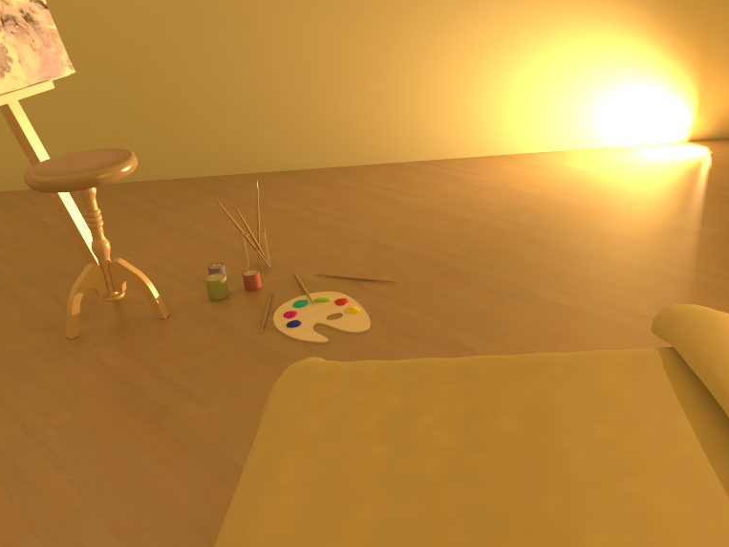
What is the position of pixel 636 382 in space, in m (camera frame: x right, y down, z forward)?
(0.46, 0.18, 1.42)

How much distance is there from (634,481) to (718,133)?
11.1 feet

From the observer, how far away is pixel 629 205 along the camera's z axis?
3.41 meters

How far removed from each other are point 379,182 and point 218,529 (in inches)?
96.8

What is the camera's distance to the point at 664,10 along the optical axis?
154 inches

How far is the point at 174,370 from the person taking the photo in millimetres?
2525

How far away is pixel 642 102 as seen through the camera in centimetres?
409

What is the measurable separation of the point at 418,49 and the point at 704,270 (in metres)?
1.90

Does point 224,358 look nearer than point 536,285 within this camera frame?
Yes

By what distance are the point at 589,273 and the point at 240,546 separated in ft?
6.48

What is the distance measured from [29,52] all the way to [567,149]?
2.51 meters

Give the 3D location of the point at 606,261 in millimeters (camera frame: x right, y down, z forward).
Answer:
(837, -41, 2925)

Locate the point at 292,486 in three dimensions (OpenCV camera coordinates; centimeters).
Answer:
(-11, 31, 125)

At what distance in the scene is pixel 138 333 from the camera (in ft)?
9.15

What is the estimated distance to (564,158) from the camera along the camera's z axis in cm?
410

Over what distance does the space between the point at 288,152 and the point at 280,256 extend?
122cm

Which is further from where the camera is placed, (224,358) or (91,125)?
(91,125)

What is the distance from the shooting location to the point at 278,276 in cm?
311

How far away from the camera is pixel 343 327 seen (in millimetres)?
2658

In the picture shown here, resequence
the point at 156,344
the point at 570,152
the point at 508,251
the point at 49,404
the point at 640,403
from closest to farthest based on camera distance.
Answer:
the point at 640,403 < the point at 49,404 < the point at 156,344 < the point at 508,251 < the point at 570,152

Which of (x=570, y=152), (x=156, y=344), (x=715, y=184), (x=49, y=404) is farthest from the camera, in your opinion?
(x=570, y=152)

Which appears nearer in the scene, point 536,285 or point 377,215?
point 536,285

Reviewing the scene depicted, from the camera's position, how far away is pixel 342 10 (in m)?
4.06
